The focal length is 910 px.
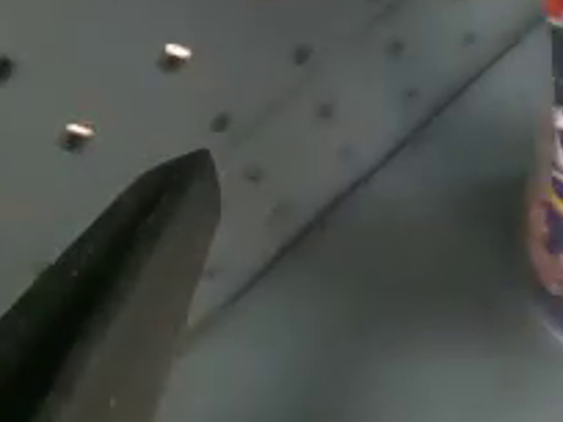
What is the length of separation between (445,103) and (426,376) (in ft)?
0.277

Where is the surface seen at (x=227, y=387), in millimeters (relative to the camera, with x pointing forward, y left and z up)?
(258, 13, -48)

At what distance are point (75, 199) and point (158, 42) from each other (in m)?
0.038

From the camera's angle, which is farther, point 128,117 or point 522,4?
point 522,4

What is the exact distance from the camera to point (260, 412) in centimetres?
25.3

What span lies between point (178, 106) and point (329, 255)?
8.1cm

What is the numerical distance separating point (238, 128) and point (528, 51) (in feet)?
0.354

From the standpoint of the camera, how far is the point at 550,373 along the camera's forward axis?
0.772ft

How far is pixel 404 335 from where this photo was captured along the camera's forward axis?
0.822 ft

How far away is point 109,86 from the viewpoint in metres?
0.187

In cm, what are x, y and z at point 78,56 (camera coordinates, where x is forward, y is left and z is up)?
(17.8, 3.5, 2.8)

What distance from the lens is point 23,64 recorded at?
17.2cm

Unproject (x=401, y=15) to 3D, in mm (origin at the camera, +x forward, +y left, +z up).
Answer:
(231, -31, 50)

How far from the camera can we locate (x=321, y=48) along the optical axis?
8.64 inches

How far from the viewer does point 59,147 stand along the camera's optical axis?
189 mm

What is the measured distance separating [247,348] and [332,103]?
0.074 meters

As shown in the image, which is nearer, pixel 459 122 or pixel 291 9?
pixel 291 9

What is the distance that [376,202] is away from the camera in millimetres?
269

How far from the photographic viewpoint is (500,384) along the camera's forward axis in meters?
0.238

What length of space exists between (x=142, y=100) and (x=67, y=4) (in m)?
0.030

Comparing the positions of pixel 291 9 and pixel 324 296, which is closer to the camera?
pixel 291 9
